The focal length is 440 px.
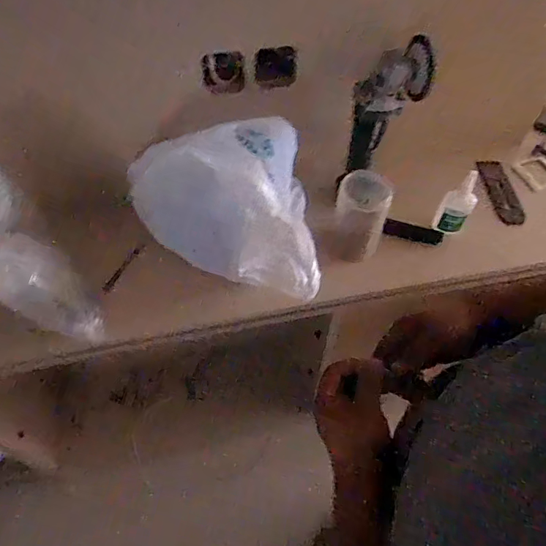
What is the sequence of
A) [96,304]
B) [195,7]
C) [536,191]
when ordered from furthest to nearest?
[536,191]
[96,304]
[195,7]

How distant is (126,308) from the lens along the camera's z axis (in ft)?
2.43

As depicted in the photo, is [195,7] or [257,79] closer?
[195,7]

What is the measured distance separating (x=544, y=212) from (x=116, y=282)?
36.16 inches

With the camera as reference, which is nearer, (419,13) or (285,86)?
(285,86)

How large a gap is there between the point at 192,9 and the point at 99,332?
518 millimetres

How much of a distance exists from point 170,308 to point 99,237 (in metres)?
0.17

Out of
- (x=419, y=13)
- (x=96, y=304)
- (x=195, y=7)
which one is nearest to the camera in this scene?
(x=195, y=7)

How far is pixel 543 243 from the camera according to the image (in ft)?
3.24

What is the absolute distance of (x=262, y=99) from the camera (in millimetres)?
799

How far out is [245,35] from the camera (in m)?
0.70

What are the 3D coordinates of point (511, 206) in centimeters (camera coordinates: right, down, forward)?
(48.8, -13.5, 89.3)

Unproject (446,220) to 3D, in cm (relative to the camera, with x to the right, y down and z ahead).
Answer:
(33.2, -10.0, 83.8)

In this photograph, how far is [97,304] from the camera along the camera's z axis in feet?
2.35

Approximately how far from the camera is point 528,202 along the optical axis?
987mm

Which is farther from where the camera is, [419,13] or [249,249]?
[419,13]

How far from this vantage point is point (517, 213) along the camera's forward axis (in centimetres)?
89.0

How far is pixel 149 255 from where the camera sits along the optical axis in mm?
780

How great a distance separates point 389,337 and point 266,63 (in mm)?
504

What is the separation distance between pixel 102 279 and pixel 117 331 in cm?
9.0

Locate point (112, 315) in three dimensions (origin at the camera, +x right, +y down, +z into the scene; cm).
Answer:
(-26.7, 7.0, 72.7)

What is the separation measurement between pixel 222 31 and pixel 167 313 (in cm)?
46.8

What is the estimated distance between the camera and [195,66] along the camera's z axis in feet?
2.38
